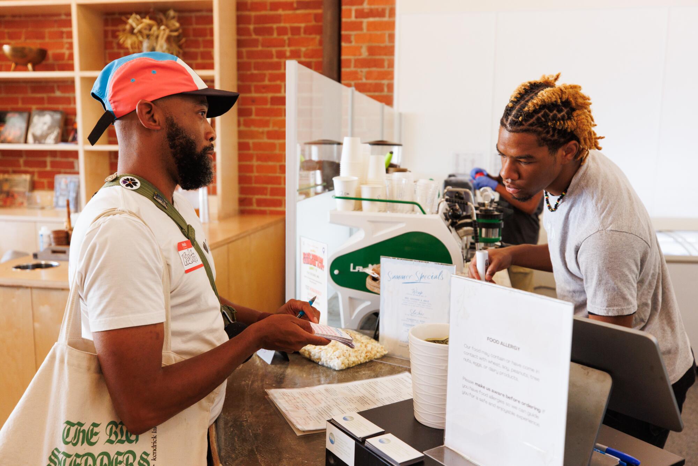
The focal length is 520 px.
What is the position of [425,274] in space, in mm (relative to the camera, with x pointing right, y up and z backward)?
(212, -115, -1443)

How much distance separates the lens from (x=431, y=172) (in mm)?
4266

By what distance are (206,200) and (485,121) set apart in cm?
223

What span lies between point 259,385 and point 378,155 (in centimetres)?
113

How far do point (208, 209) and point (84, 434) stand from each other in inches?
121

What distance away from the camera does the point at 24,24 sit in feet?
14.0

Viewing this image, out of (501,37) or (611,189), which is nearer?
(611,189)

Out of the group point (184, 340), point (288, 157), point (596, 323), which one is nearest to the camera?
point (596, 323)

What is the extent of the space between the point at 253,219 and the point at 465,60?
2.06 meters

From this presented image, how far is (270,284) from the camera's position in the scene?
3.97 m

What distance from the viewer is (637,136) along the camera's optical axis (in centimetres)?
395

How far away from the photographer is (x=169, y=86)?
1065 mm

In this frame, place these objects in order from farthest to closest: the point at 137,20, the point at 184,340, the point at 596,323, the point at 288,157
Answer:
the point at 137,20, the point at 288,157, the point at 184,340, the point at 596,323

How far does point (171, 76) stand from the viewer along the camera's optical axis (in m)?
1.07

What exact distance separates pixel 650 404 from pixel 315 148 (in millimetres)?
1805

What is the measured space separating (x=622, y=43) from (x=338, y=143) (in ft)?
8.17

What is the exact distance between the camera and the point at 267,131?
4.25 metres

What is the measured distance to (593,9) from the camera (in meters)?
3.87

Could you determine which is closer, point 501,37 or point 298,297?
point 298,297

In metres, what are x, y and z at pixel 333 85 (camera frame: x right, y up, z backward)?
(-0.08, 0.76, -2.70)

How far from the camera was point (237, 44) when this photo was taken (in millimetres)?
4230

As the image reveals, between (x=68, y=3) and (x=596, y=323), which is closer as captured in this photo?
(x=596, y=323)

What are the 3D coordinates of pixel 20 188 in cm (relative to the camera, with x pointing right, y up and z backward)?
(-278, 37, -443)
